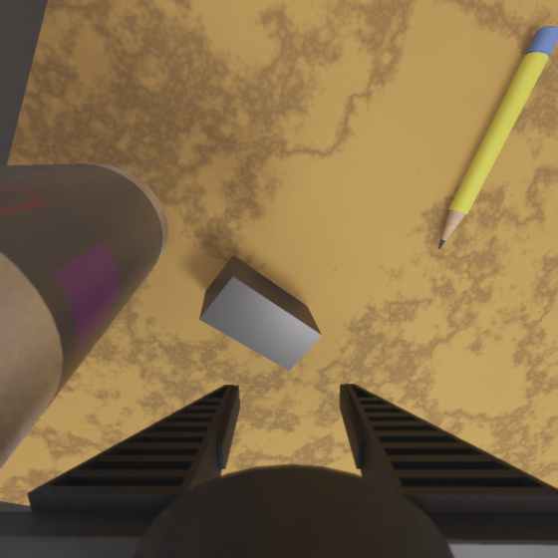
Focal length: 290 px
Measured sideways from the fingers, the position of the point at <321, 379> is 28 mm right.
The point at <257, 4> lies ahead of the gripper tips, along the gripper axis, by 66 mm.
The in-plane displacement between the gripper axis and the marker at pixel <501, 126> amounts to 125 mm right and 121 mm up.
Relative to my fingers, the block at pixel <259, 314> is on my left.
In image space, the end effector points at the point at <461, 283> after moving up.
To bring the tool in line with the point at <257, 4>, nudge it left.
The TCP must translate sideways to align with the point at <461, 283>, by 133 mm right.
